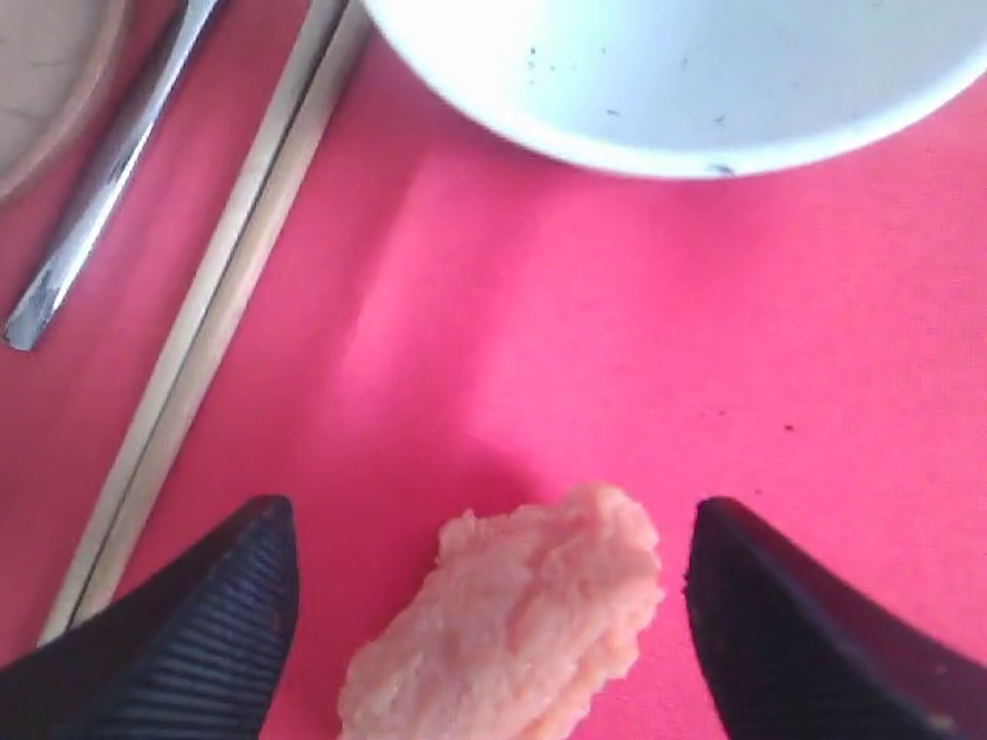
Going 4.1 centimetres along the direction the fingers point: short of the white bowl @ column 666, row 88 still? -> Yes.
The white bowl on the left side of the tool? -> No.
